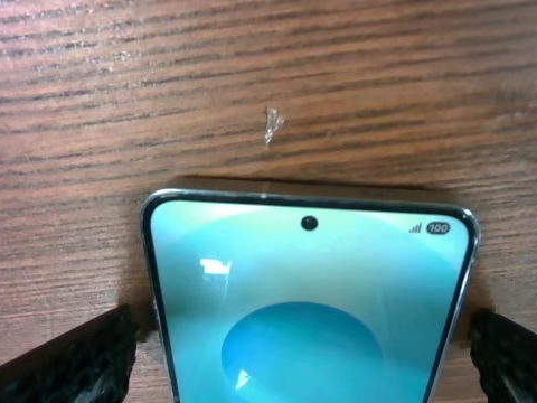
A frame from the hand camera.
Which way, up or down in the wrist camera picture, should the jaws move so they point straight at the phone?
up

